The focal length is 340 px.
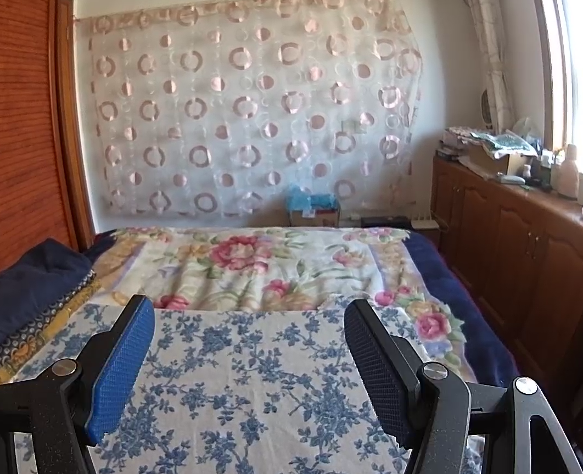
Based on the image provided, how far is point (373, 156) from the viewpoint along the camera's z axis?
2.10m

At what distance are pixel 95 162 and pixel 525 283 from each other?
2.64 m

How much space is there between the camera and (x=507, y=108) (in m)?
1.64

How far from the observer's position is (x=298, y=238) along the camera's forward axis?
1.49m

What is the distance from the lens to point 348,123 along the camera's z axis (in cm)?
203.4

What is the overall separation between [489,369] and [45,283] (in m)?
0.95

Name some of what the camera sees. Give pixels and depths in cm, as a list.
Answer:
- blue floral cover (258, 398): 37.9 cm

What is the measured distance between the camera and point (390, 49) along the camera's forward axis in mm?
1853

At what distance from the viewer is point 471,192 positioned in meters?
1.68

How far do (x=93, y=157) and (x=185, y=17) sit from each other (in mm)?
1161

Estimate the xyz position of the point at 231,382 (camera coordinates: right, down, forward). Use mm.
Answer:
(-72, 187, 403)

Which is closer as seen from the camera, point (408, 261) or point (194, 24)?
point (408, 261)

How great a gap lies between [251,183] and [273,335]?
5.782 feet

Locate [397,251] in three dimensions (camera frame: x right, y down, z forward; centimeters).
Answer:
(43.7, 6.5, 135.7)

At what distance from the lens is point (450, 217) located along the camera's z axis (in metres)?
1.96

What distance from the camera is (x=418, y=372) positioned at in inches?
3.24

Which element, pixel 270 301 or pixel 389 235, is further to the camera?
pixel 389 235

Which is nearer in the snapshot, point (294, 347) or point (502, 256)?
point (294, 347)
